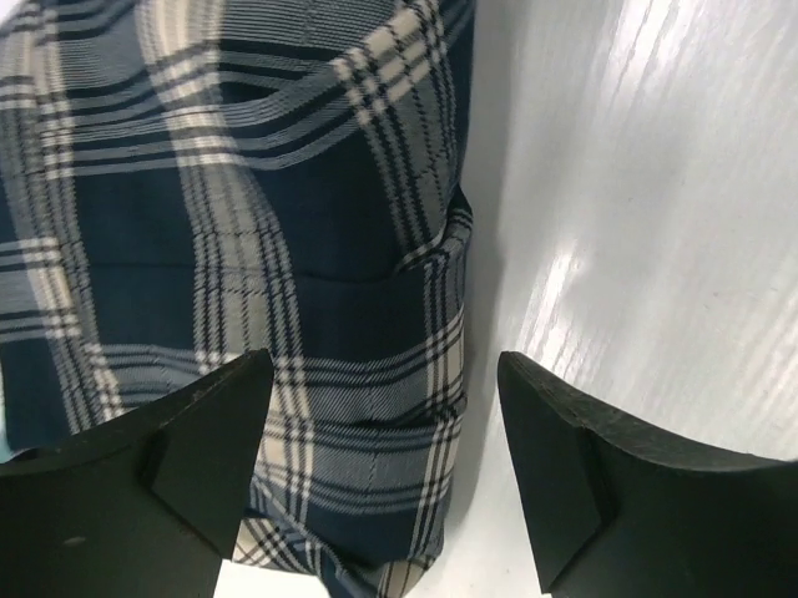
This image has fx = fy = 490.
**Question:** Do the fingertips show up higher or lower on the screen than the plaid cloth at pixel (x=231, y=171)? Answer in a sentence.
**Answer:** The fingertips are lower in the picture.

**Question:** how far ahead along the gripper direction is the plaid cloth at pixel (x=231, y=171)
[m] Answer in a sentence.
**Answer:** The gripper's remaining advance to be level with the plaid cloth at pixel (x=231, y=171) is 0.062m.

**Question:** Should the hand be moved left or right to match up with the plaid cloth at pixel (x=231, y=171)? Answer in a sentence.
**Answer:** From the hand's current position, the plaid cloth at pixel (x=231, y=171) is to the left.

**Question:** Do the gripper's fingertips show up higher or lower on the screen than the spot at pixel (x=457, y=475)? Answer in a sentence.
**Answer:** The gripper's fingertips are higher in the picture.

